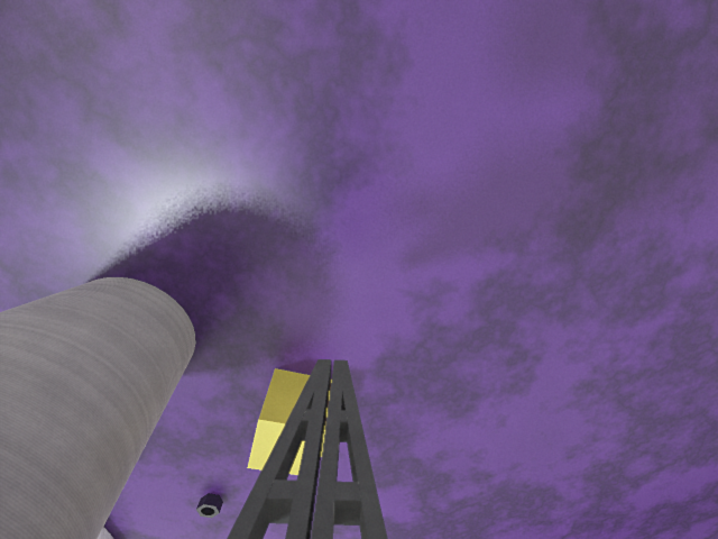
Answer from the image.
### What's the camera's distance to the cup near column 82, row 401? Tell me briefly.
Roughly 3.1 in.

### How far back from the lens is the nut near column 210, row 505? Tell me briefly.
Around 7.3 in.

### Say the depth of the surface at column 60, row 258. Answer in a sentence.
The surface at column 60, row 258 sits about 5.0 in away.

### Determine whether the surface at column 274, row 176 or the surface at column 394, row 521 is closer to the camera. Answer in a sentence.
That's the surface at column 274, row 176.

